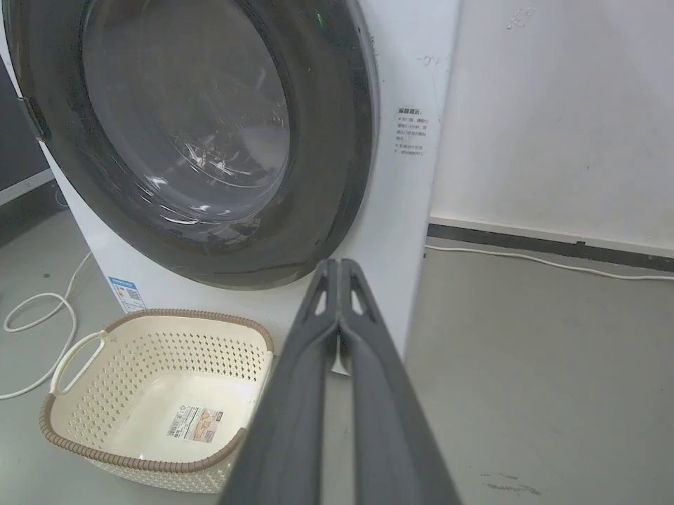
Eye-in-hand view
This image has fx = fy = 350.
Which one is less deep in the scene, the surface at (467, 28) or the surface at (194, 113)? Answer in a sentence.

Out of the surface at (467, 28) and the surface at (194, 113), closest to the camera is the surface at (194, 113).

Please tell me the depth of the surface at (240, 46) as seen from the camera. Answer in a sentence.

The camera is separated from the surface at (240, 46) by 0.389 metres.

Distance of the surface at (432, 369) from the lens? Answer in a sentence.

The range from the camera to the surface at (432, 369) is 0.666 metres.

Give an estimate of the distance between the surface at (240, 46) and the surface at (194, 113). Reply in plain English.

Straight-line distance, the surface at (240, 46) to the surface at (194, 113): 0.126 metres.

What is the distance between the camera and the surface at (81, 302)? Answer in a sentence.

The camera is separated from the surface at (81, 302) by 0.829 metres.

